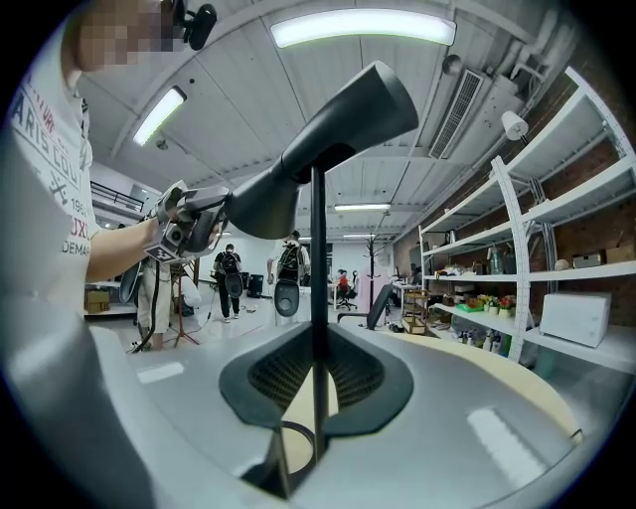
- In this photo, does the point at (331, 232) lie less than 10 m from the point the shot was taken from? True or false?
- True
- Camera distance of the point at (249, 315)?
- The point at (249, 315) sits about 3.20 m away.
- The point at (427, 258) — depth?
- 2.52 m from the camera.
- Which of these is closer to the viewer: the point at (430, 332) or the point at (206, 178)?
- Should be the point at (430, 332).
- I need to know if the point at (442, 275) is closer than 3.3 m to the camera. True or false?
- True
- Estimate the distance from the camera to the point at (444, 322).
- 1.89 m or so.
